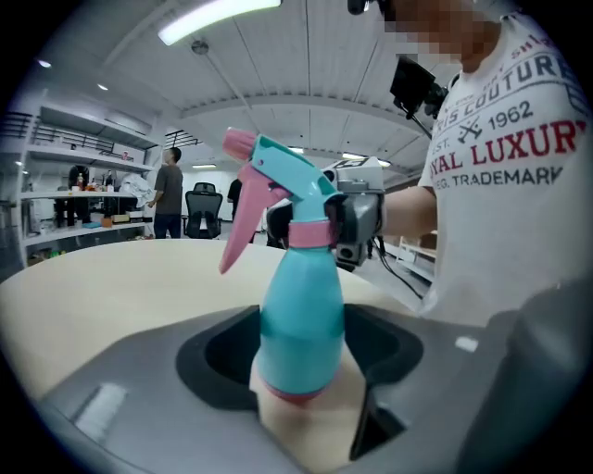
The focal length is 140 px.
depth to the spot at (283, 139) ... 331 cm
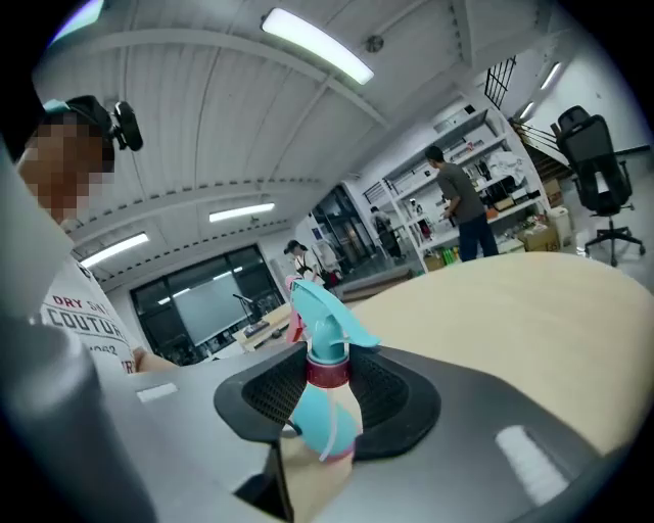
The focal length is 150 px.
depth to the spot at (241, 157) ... 173 cm
